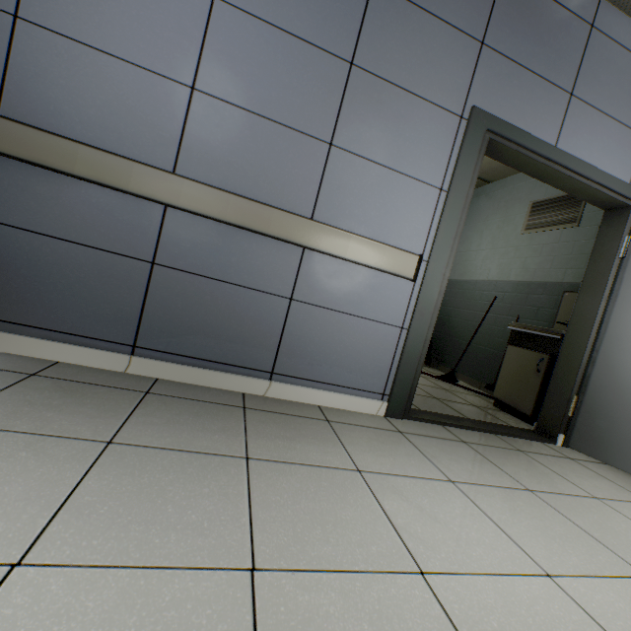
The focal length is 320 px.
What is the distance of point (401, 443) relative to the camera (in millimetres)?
1844

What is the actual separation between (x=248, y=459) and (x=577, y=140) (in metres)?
3.13

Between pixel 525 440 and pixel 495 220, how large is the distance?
371 cm

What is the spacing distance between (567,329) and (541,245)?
1.85 m

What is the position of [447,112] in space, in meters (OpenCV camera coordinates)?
(0.87, -1.34, 2.09)

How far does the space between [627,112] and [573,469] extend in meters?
2.73

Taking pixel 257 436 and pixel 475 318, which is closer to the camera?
pixel 257 436

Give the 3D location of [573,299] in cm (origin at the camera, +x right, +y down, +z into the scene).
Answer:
(292, -18, 358)

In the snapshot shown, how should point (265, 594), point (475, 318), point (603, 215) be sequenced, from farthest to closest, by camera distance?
point (475, 318)
point (603, 215)
point (265, 594)

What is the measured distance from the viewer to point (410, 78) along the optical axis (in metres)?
2.00

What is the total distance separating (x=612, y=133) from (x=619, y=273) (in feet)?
3.57

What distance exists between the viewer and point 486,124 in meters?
2.14

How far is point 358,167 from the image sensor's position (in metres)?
2.00

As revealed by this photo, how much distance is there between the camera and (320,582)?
808mm

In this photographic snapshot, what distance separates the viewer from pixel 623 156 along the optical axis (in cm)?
249

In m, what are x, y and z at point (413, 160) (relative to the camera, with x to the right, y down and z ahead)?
(0.65, -1.02, 2.08)

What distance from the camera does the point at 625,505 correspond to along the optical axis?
181cm

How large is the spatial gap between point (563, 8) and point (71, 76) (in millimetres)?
3163

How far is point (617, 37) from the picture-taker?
7.68 feet

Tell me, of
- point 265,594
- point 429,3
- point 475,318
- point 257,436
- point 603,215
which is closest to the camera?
point 265,594

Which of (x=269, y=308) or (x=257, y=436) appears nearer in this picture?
(x=257, y=436)

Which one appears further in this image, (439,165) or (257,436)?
(439,165)

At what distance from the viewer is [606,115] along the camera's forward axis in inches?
94.7
